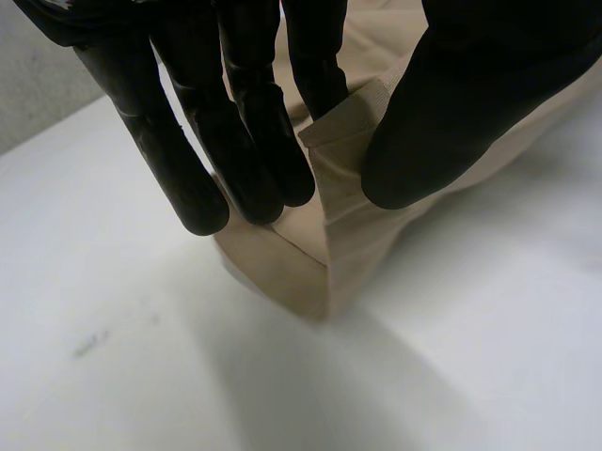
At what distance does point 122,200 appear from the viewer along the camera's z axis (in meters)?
0.38

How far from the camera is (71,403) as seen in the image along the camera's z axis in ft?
0.74

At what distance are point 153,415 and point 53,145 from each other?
54.4 cm

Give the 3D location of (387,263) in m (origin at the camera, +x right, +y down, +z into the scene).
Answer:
(0.051, 0.021, 0.221)

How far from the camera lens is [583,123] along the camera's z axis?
0.816 feet

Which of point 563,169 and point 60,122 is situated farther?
point 60,122

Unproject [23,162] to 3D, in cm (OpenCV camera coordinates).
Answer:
(-43.5, -10.4, 57.2)

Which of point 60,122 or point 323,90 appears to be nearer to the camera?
point 323,90

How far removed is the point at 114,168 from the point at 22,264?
0.470 feet

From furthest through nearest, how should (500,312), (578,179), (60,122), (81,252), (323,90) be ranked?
(60,122), (81,252), (578,179), (500,312), (323,90)

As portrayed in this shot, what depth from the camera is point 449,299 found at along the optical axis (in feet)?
0.64

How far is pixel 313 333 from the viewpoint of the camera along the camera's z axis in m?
0.21

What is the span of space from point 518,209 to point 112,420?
0.878 feet

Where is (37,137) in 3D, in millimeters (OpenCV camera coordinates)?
(-465, -160, 642)

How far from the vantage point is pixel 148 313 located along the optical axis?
0.26 meters

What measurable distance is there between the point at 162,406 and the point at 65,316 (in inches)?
5.31

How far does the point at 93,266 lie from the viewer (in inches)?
12.44

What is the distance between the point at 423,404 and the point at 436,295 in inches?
2.26

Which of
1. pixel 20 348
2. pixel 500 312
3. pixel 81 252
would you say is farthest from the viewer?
pixel 81 252

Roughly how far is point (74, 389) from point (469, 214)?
0.27 meters

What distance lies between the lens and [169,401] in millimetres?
206

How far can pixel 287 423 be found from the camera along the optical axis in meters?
0.18

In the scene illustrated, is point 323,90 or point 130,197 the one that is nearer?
point 323,90
